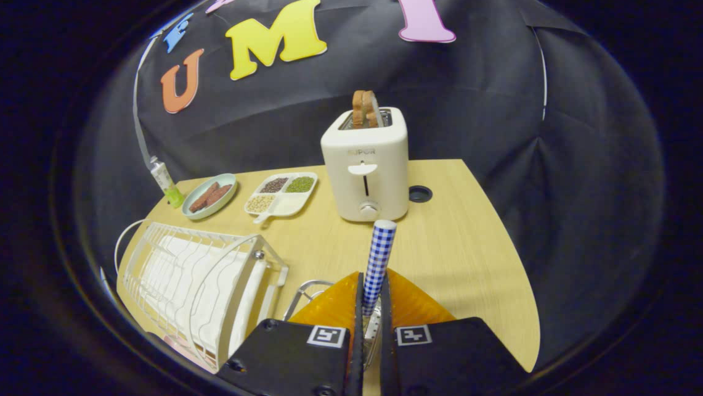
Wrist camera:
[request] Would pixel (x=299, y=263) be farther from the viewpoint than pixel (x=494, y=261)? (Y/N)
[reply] Y
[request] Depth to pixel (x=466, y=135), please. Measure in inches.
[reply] 19.4
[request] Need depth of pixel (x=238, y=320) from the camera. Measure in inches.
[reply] 7.6
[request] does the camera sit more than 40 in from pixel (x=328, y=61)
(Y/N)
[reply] N
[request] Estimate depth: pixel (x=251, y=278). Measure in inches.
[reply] 10.2
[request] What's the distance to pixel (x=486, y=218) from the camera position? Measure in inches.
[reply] 11.3
